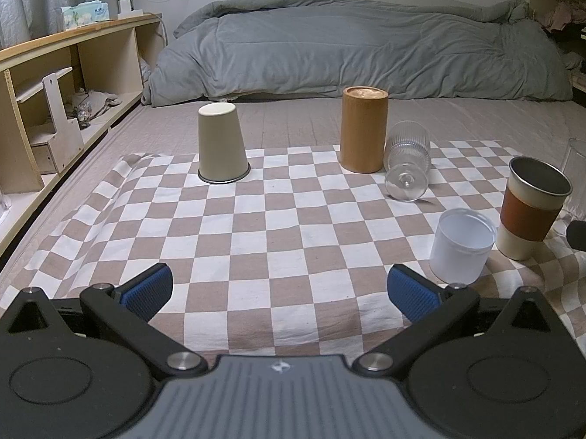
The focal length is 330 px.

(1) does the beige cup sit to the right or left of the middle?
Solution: right
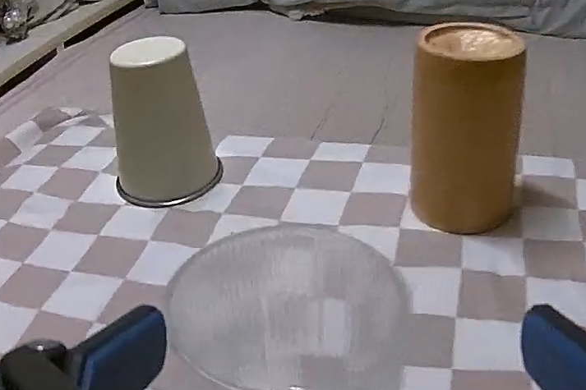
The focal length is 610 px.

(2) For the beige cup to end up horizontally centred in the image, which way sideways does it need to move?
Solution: right
